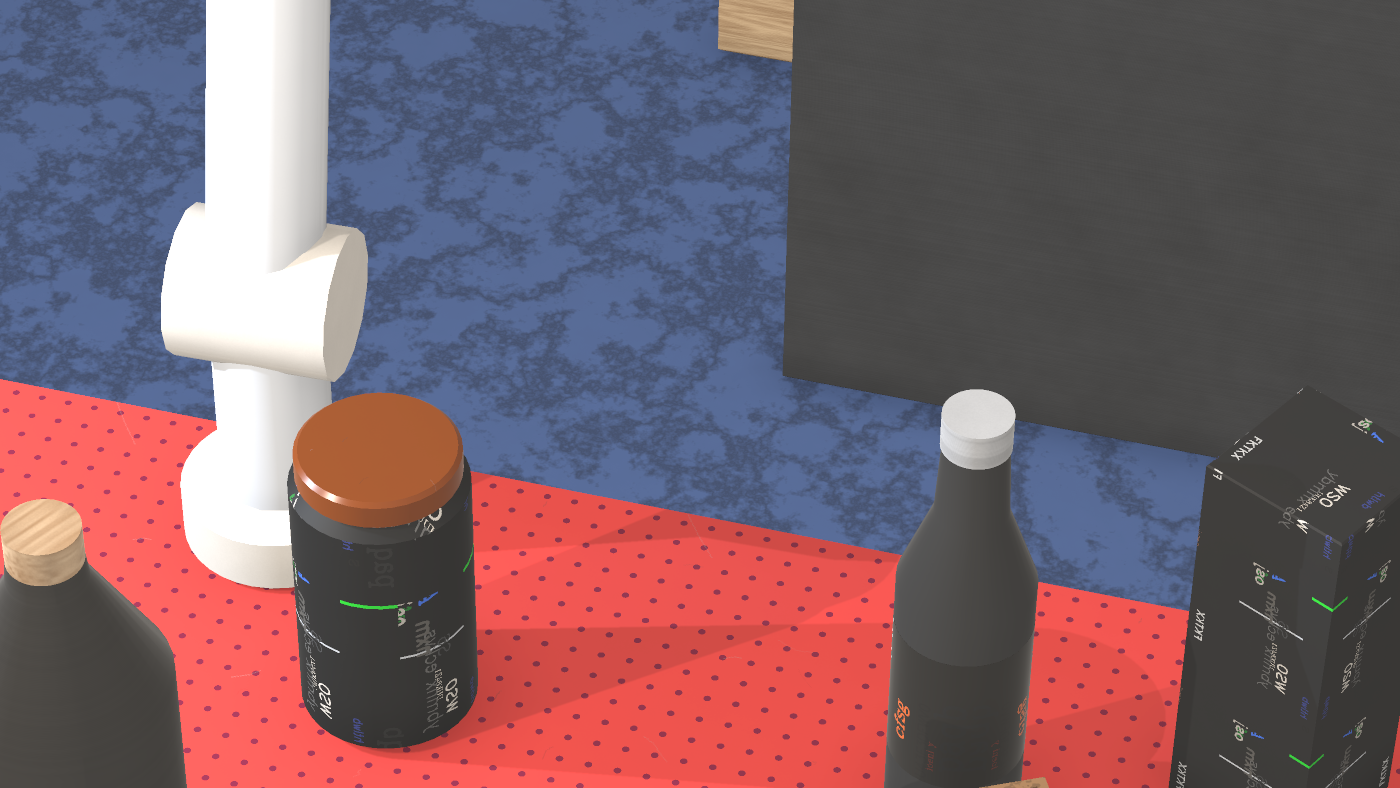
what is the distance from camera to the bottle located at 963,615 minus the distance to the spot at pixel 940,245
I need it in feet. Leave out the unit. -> -4.9
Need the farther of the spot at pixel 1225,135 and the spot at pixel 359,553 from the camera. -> spot at pixel 1225,135
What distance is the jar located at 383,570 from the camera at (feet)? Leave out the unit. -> 6.3
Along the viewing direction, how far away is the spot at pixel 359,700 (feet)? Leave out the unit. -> 6.5
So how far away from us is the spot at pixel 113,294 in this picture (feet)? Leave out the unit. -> 11.7
